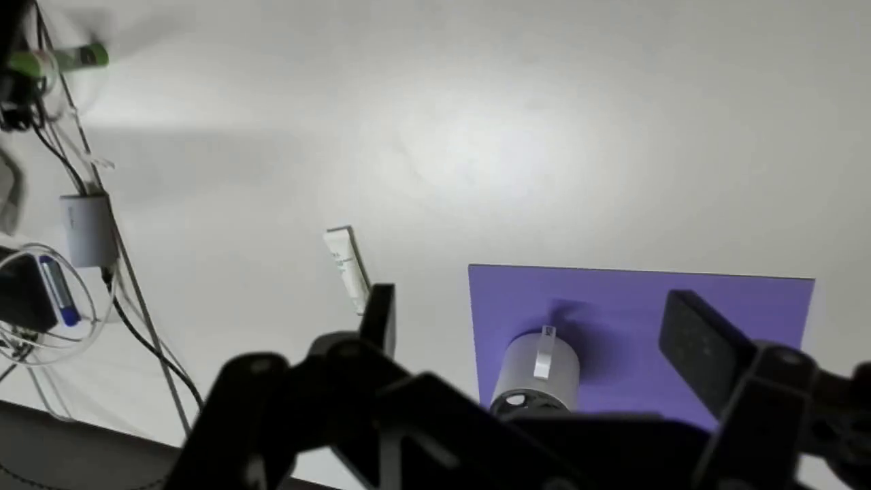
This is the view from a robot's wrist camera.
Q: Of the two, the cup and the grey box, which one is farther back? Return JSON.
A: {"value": "grey box"}
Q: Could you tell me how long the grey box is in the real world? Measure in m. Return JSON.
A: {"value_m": 0.092}
